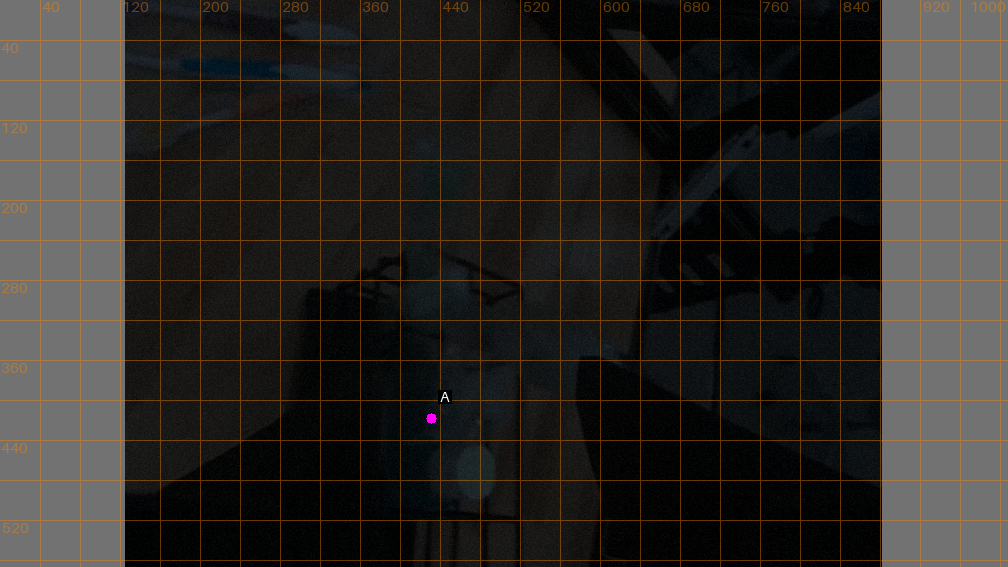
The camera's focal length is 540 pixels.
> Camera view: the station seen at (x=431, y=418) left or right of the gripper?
left
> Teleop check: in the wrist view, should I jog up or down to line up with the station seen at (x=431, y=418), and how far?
down: 8.5 centimetres
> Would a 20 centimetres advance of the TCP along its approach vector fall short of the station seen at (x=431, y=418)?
no
